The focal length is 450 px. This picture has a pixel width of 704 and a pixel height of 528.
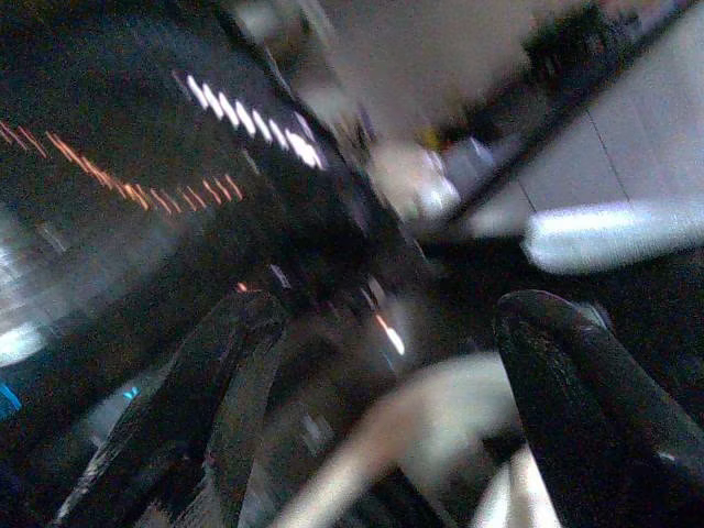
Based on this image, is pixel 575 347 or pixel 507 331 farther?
pixel 507 331

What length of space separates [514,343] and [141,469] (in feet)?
0.24

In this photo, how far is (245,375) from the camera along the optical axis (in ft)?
0.25

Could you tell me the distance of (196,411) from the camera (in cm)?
6.2

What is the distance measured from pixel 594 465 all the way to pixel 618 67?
1.05 meters

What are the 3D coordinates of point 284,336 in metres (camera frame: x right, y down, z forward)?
(-0.016, 0.017, 0.103)

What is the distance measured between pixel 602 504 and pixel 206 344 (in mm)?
66

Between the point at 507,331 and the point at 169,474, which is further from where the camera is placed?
the point at 507,331

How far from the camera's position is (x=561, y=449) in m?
0.07

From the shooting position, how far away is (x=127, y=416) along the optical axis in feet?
0.21

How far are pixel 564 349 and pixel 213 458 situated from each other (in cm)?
5.8

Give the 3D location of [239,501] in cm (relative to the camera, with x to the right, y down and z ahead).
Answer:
(-2.0, 4.1, 7.7)

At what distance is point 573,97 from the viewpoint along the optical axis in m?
0.90

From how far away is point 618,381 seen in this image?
65 millimetres

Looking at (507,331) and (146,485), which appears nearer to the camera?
(146,485)

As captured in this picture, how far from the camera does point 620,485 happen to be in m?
0.06

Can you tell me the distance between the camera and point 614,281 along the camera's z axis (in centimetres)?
29.6

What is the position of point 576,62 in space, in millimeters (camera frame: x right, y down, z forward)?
(483, -440, 966)

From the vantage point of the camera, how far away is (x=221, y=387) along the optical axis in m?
0.07

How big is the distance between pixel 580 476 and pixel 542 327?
2.5cm
